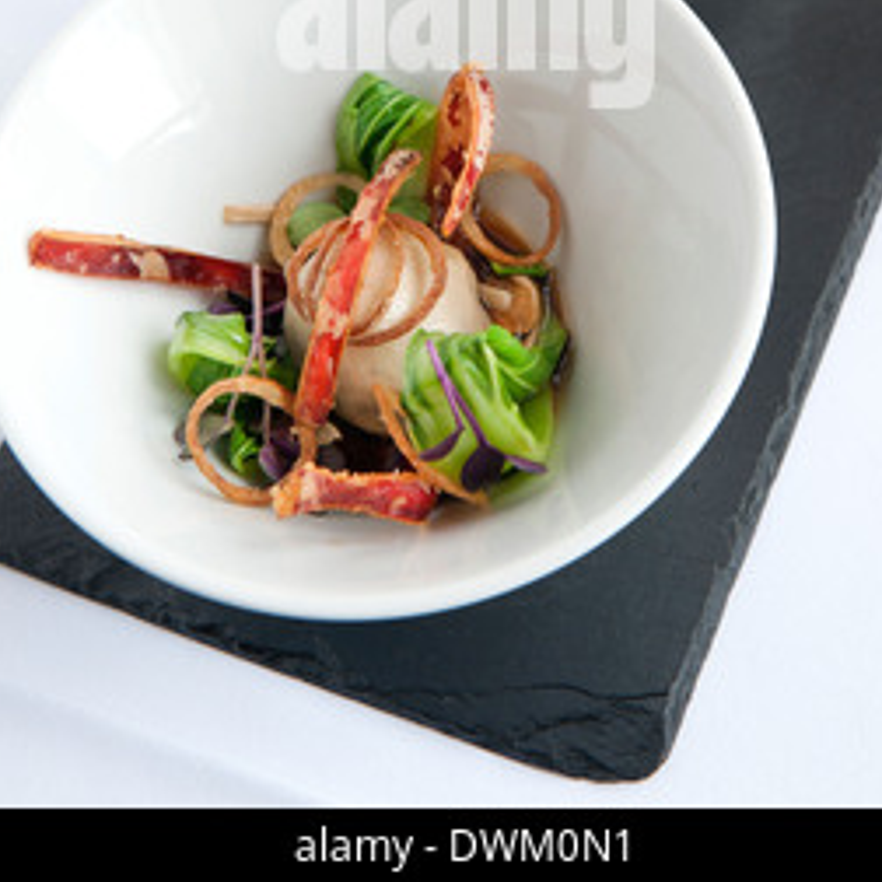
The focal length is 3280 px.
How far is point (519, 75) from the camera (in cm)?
68.2
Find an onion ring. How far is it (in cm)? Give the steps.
Location: (379, 309)
Edges: (288, 278), (446, 281)
Size in the image = sqrt((446 - 288)^2 + (281 - 278)^2) = 158 px
Actual size ≈ 3.2 cm
Distance from the camera = focal length * actual size / size in the image = 3280 * 3.2 / 158 = 66.4 cm
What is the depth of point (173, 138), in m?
0.682
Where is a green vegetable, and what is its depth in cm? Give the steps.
Location: (481, 400)
Edges: (425, 456), (561, 323)
Size in the image = sqrt((561 - 425)^2 + (456 - 323)^2) = 190 px
Actual size ≈ 3.7 cm
Distance from the camera = focal length * actual size / size in the image = 3280 * 3.7 / 190 = 63.9 cm
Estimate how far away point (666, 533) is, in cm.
68.2
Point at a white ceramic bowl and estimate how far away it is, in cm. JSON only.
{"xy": [253, 134], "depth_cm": 69.1}
